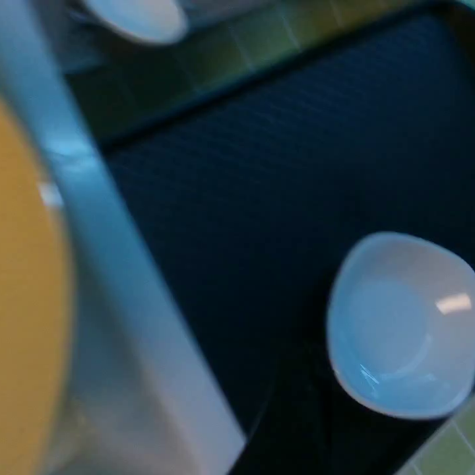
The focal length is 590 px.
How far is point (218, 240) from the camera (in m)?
0.412
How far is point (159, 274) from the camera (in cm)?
39.0
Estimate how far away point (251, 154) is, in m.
0.440
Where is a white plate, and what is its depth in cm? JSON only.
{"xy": [407, 302], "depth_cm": 45.1}
